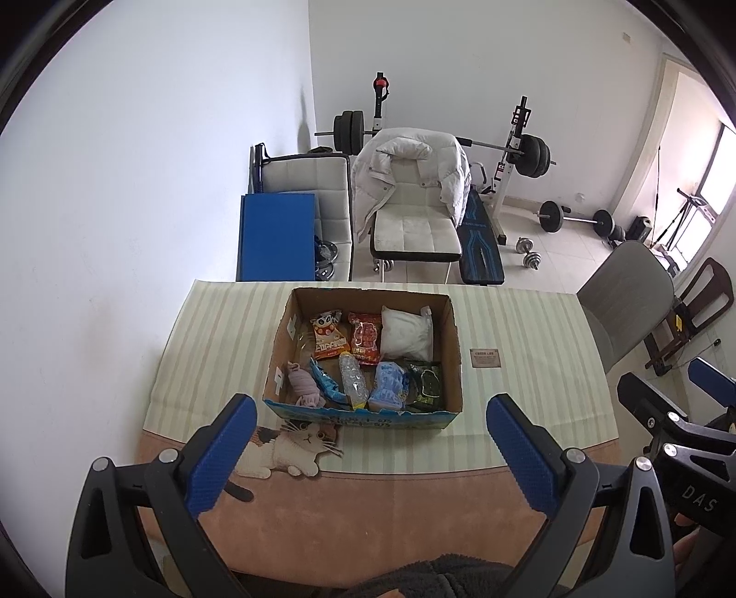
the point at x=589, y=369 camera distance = 0.565 m
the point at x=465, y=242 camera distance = 1.671 m
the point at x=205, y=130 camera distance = 0.607 m
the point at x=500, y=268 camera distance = 1.602 m
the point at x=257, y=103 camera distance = 0.866 m
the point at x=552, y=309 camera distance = 0.676 m
